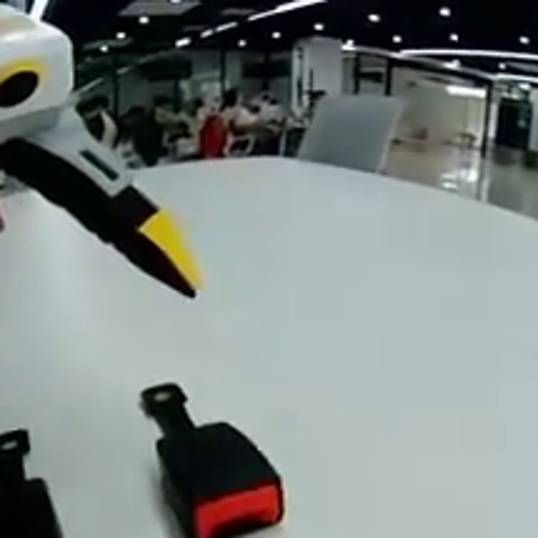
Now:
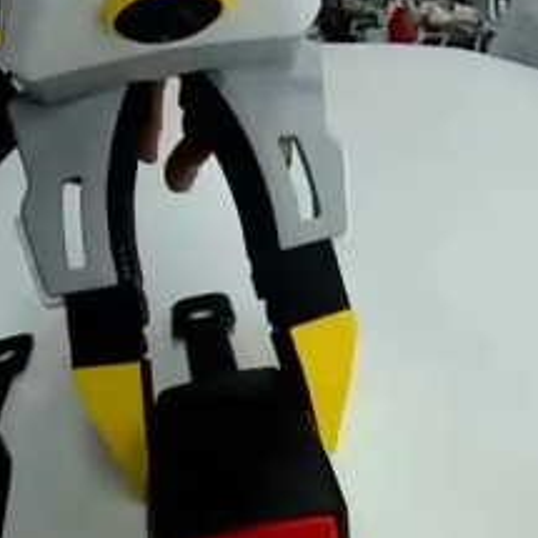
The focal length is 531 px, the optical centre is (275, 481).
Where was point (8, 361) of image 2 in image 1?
[14, 448]
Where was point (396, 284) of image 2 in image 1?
[257, 368]
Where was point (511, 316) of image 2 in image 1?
[337, 375]
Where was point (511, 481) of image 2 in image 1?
[355, 461]
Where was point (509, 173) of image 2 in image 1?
[322, 274]
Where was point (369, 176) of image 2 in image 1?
[218, 294]
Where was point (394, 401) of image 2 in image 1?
[274, 434]
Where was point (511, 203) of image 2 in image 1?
[326, 298]
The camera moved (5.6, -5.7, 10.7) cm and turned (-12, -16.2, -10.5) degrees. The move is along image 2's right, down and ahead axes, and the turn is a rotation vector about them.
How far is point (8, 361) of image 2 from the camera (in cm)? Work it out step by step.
Same point in image 1: (14, 448)
Lens distortion: too large to triangulate
Depth by eye ≈ 22.8 cm
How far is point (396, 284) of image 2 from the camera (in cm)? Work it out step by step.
Same point in image 1: (257, 368)
Lens distortion: too large to triangulate
Depth by eye ≈ 25.2 cm
